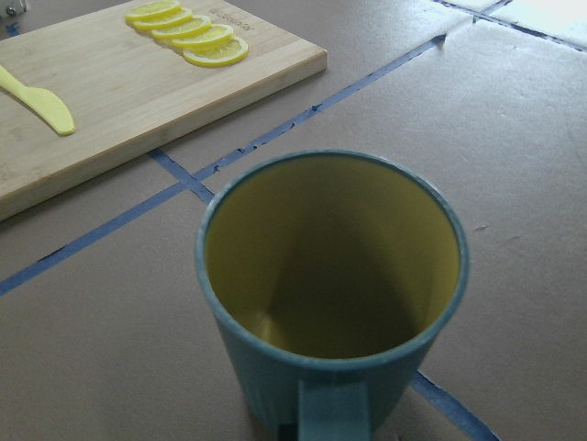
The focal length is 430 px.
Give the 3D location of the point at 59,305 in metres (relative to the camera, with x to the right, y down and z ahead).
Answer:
(-0.126, 0.044, 0.229)

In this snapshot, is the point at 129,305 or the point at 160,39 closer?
the point at 129,305

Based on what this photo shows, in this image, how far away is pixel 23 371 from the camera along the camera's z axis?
0.20 meters

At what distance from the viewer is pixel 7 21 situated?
481 millimetres

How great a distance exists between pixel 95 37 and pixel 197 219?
0.889ft

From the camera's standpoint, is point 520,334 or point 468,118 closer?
point 520,334

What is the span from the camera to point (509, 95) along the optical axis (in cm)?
36.5

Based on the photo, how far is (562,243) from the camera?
0.25 metres

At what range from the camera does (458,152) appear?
1.028 ft

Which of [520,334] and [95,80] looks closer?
[520,334]

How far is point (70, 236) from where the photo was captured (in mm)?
263

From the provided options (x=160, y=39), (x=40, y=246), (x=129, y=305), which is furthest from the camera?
(x=160, y=39)

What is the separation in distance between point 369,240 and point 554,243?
0.14m

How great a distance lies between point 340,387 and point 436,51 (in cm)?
39.5

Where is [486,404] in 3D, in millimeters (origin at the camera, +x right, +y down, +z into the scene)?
(86, 81, 191)

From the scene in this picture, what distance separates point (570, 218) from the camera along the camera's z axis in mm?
267

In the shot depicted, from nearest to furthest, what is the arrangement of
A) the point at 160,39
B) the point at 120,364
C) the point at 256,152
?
the point at 120,364, the point at 256,152, the point at 160,39

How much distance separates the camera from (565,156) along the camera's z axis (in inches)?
12.13

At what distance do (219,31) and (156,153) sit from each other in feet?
0.54

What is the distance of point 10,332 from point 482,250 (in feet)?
0.86

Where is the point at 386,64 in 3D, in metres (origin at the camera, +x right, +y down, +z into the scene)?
(0.088, -0.150, 0.404)

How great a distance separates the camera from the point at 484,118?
341 mm

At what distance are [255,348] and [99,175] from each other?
237 mm
